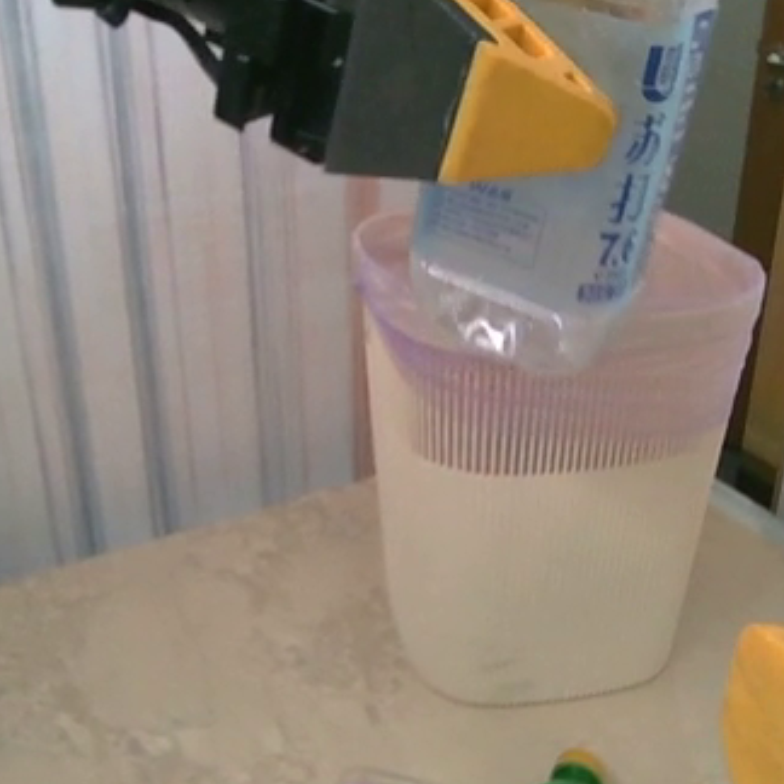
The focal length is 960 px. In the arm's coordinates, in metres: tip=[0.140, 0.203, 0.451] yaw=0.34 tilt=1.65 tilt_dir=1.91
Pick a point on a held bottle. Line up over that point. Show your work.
Held bottle: at (596, 42)
Spot straight below the gripper: below the image
Error right in the image ≈ 0.060 m
Error up in the image ≈ 0.162 m
Image right, in the arm's axes = (cos(yaw), sin(yaw)) = (cos(0.34), sin(0.34)) = (0.943, 0.333)
Image up, in the arm's axes = (-sin(yaw), cos(yaw)) = (-0.333, 0.943)
Move = error right · image right + error up · image up = 0.060 · (0.943, 0.333) + 0.162 · (-0.333, 0.943) = (0.003, 0.173) m
Goal = tip + move = (0.140, 0.203) + (0.003, 0.173) = (0.143, 0.376) m
Distance to move = √(0.003² + 0.173²) = 0.173 m
Already lined up (within 0.02 m)? 0.173 ≥ 0.02, so no
